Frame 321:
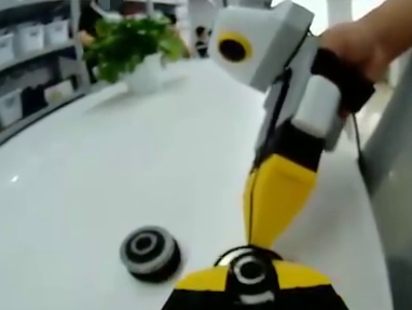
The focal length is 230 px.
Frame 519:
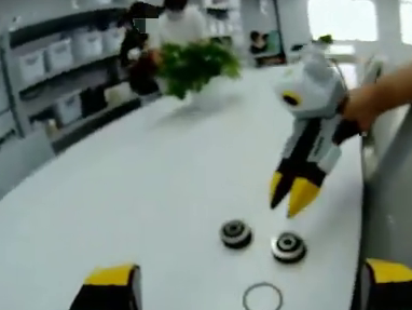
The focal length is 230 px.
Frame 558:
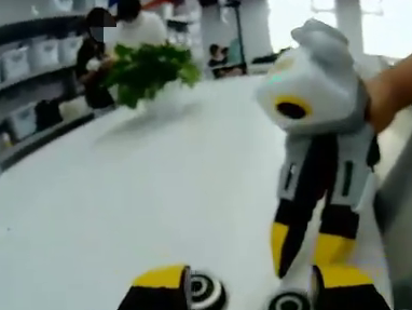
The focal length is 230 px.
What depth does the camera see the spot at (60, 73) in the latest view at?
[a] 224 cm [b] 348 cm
[a]
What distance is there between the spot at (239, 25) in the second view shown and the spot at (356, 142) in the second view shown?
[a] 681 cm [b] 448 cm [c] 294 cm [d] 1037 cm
[b]
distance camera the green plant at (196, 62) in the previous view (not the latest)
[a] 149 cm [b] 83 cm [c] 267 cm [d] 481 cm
[b]
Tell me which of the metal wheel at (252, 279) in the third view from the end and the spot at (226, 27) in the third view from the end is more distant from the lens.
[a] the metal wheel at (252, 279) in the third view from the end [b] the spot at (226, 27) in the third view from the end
[b]
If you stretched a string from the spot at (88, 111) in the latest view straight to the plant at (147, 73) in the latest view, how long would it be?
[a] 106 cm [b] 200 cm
[b]
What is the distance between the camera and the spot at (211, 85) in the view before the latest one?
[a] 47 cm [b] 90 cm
[b]
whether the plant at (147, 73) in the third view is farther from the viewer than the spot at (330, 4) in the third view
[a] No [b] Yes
[a]
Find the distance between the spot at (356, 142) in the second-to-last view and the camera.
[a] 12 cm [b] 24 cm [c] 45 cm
[c]
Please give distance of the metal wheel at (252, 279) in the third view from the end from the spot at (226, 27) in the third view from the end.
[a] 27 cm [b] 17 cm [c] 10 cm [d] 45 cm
[b]
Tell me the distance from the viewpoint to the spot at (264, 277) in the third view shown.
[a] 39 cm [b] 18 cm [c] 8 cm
[b]
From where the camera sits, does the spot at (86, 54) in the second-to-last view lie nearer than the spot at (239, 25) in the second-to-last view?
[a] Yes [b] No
[a]
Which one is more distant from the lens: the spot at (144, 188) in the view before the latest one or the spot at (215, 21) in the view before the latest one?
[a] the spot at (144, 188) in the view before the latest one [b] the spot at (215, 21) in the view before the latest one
[b]
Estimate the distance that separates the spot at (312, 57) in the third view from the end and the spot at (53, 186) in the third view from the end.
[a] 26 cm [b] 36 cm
[b]
